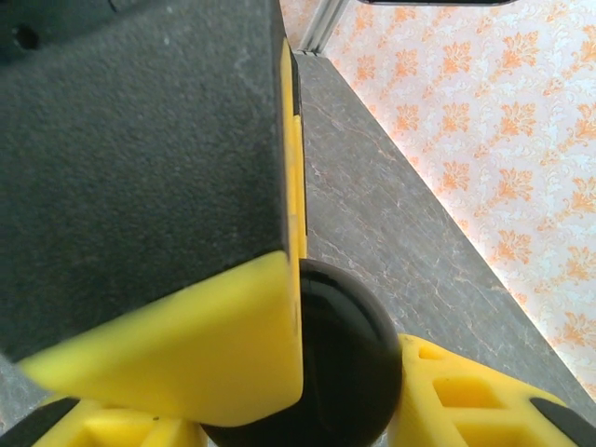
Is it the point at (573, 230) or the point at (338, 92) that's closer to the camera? point at (573, 230)
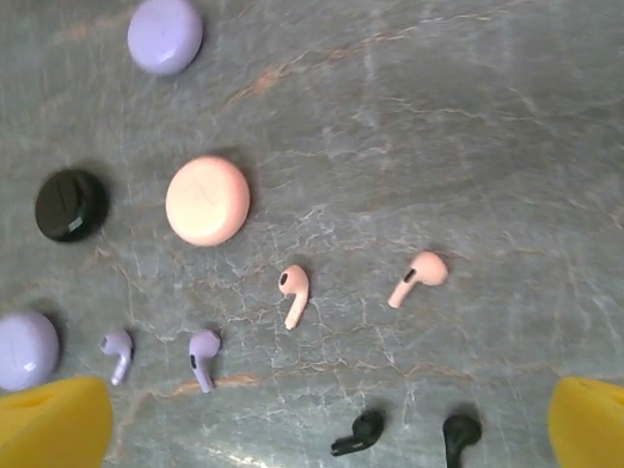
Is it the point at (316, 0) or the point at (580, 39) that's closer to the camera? point at (580, 39)
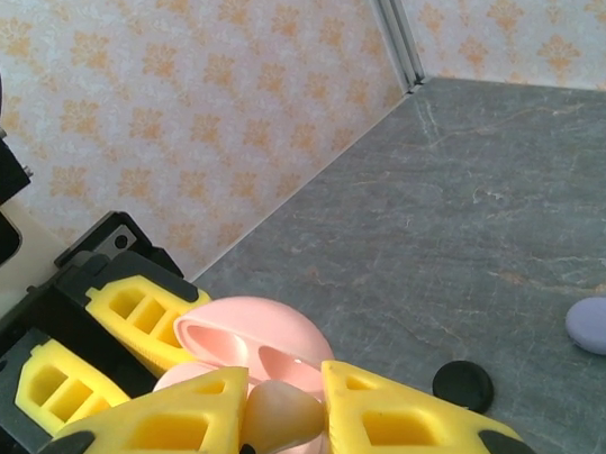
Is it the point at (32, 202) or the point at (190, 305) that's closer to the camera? point at (190, 305)
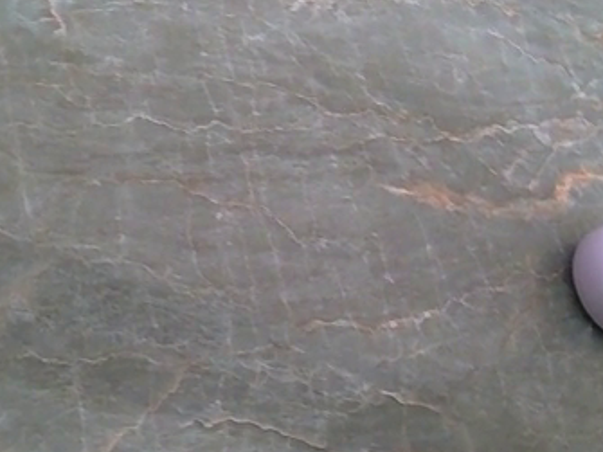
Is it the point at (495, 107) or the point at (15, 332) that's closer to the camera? point at (15, 332)
